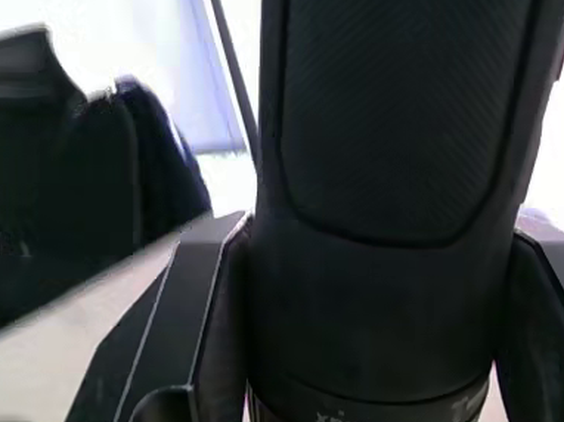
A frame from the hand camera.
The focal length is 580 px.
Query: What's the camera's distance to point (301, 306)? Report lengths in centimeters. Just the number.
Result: 7.6
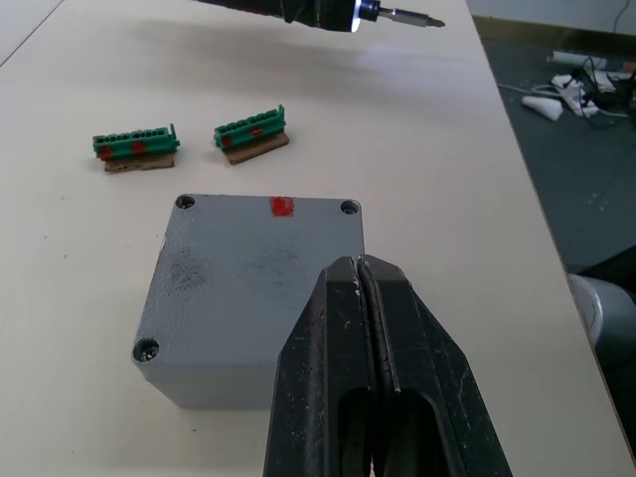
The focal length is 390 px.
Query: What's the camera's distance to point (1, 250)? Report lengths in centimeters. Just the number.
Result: 18.7
